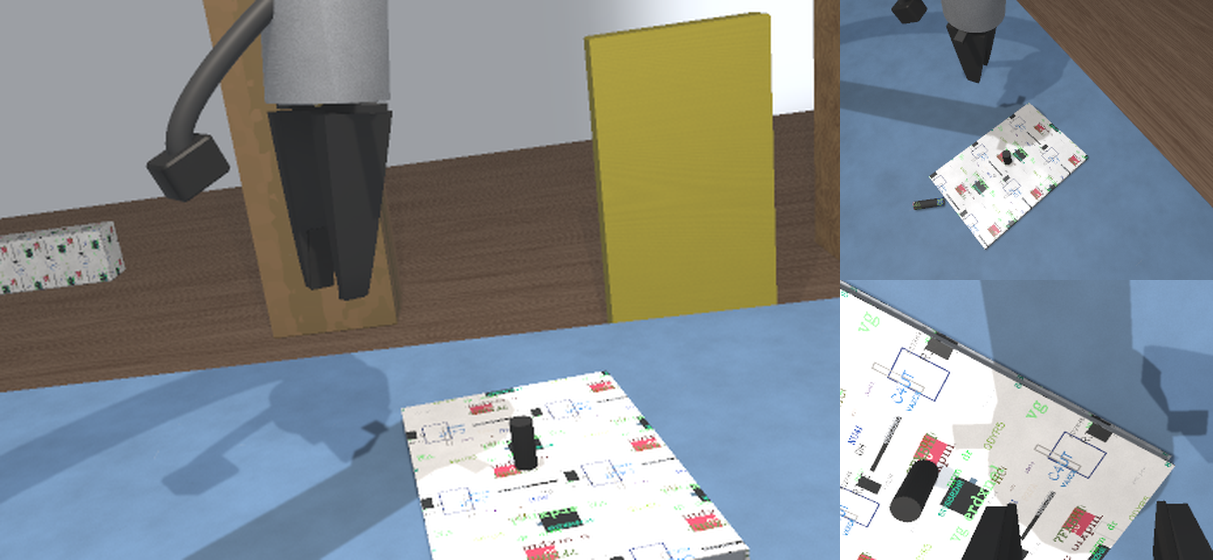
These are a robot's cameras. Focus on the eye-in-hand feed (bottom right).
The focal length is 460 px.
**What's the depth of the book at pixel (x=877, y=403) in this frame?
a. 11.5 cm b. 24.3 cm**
b.

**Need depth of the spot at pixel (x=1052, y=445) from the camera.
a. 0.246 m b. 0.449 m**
a.

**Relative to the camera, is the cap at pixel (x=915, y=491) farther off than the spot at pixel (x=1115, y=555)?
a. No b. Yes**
a.

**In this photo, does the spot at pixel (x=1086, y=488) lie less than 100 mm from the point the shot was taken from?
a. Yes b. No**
b.

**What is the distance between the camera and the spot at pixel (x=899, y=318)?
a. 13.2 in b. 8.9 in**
b.

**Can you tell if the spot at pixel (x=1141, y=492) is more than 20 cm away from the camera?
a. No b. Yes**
b.

